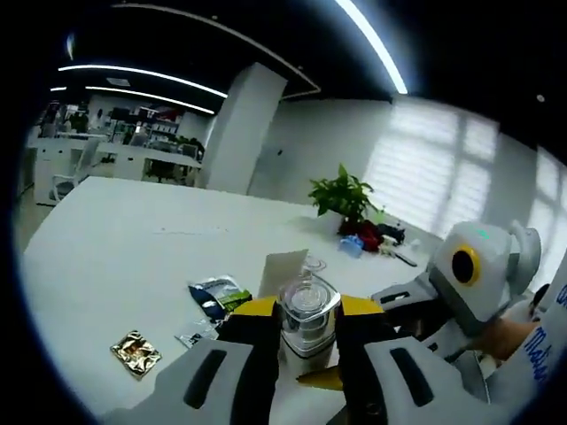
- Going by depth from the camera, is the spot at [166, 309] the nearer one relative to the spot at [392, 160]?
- yes
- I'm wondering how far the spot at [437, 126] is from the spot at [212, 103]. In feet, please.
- about 19.0 ft
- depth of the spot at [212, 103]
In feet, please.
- about 14.8 ft
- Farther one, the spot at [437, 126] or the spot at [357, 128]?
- the spot at [357, 128]
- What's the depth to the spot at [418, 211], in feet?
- about 6.3 ft
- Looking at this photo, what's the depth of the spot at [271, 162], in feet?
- about 11.3 ft
